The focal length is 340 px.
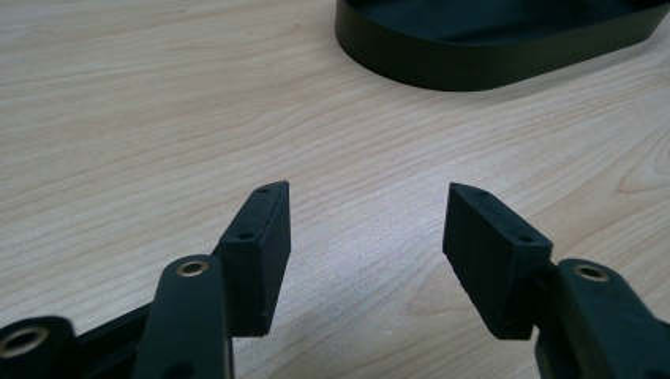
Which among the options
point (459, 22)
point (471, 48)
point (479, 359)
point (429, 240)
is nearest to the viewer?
point (479, 359)

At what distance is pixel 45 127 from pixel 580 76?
332mm

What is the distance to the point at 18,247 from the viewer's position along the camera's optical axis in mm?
136

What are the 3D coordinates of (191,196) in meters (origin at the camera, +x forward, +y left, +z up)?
(0.156, 0.065, -0.003)

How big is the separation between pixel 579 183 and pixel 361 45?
0.489 feet

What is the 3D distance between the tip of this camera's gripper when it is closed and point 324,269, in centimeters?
3.6

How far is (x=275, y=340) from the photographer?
118mm

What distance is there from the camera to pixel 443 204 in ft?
0.52

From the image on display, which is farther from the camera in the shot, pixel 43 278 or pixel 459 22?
pixel 459 22

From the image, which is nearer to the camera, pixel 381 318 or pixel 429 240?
pixel 381 318

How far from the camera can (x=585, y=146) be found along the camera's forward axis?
0.620 feet

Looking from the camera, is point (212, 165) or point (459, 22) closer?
point (212, 165)

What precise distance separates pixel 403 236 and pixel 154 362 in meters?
0.12

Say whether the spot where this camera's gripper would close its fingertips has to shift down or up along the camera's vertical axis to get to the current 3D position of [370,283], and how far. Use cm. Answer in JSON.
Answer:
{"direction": "down", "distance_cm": 2.9}

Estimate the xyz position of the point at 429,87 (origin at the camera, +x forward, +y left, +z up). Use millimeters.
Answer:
(216, -59, 65)

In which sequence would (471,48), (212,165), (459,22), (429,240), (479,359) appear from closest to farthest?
(479,359) → (429,240) → (212,165) → (471,48) → (459,22)

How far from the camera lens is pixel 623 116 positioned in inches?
8.22

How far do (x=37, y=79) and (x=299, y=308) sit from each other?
0.711 feet

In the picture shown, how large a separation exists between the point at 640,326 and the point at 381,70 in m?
0.20

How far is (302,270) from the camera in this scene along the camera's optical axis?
13.5 centimetres

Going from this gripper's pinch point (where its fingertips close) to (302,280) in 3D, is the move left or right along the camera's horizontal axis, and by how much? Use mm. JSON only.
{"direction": "left", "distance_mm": 22}

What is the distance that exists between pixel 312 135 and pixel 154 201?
8.4 centimetres

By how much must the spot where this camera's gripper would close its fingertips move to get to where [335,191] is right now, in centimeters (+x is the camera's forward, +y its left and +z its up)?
(4.8, 0.9, 0.7)

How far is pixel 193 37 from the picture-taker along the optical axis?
0.25 metres

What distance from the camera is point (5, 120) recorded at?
182 mm

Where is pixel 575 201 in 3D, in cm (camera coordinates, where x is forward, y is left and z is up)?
(16.3, -11.6, -0.5)

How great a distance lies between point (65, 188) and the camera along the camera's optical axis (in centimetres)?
15.6
